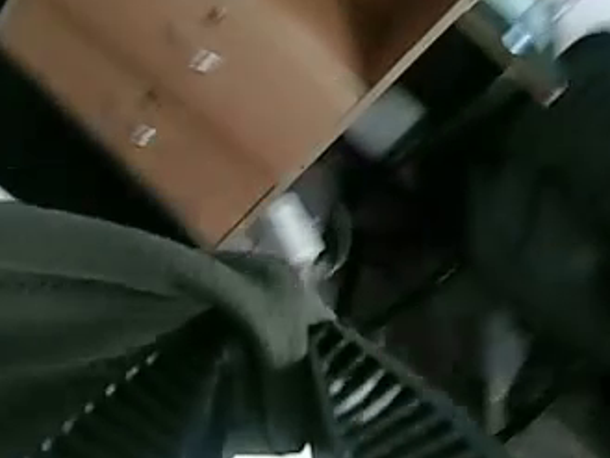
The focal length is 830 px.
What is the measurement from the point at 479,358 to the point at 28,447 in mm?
2011

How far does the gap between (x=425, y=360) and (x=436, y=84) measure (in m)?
0.671

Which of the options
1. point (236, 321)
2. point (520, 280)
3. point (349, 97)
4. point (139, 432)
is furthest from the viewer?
point (520, 280)

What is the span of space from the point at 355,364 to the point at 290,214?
180.5 centimetres

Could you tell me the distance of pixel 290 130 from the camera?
1392 mm

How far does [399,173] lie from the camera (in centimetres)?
202.5

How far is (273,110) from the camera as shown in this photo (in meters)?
1.396

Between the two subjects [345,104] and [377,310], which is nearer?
[345,104]

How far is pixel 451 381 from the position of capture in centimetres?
205.5

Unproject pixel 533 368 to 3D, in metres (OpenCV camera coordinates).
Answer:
(0.570, 0.347, 2.092)

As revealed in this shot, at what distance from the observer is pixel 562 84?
1.787 meters

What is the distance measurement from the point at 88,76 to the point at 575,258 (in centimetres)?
109.4

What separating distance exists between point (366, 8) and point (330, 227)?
2.082 ft

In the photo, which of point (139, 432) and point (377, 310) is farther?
point (377, 310)

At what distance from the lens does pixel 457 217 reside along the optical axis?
1.853 metres

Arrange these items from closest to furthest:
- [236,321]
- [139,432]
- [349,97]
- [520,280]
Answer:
[139,432]
[236,321]
[349,97]
[520,280]

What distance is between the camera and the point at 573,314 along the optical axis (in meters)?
1.845

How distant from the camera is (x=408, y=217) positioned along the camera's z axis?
2.052 metres

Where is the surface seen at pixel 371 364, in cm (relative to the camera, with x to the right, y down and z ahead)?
(0.9, 1.9, 11.8)

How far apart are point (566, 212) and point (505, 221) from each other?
151 mm

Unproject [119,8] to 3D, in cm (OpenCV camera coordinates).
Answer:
(-32.9, -39.2, 148.1)

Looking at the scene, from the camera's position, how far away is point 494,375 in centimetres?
204.4

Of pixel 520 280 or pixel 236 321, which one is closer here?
pixel 236 321
